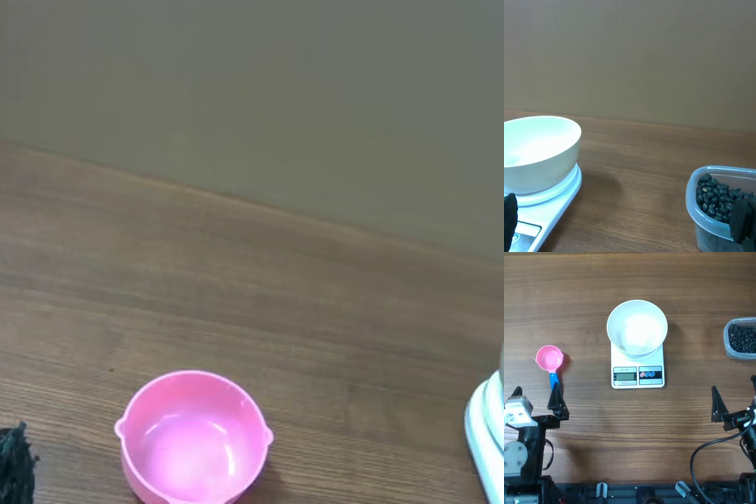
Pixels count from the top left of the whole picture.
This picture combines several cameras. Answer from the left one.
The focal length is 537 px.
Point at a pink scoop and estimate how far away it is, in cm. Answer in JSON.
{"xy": [191, 445], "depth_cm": 29.7}
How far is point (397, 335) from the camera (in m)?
0.461
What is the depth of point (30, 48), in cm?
54.6
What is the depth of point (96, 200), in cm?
52.9
